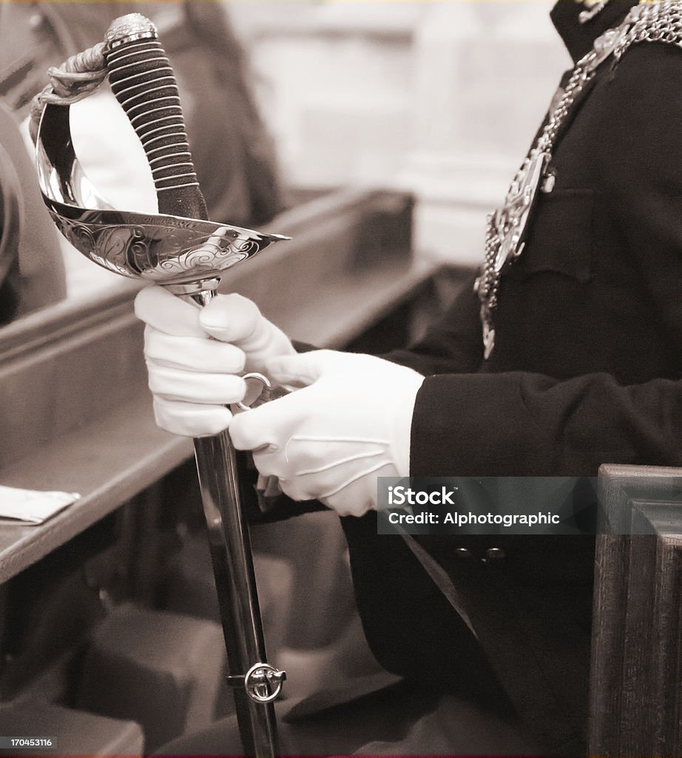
Input: The polished metal hand guard at pixel (131, 229) or the jacket pocket at pixel (560, 237), which one's closer?
(A) the jacket pocket
(B) the polished metal hand guard
Output: (B)
Input: Ignore everything else; how wide is the ribbed black grip at pixel (156, 118)?
(A) 3.1 centimetres
(B) 7.1 centimetres
(C) 4.7 centimetres
Output: (A)
Input: Is the breadth of the white glove at pixel (333, 428) smaller than 20 centimetres?
(A) No
(B) Yes
Output: (B)
Input: Longest visible extent of the ribbed black grip at pixel (156, 118)?
(A) 7.3 centimetres
(B) 23.4 centimetres
(C) 13.1 centimetres
(D) 41.9 centimetres
Output: (C)
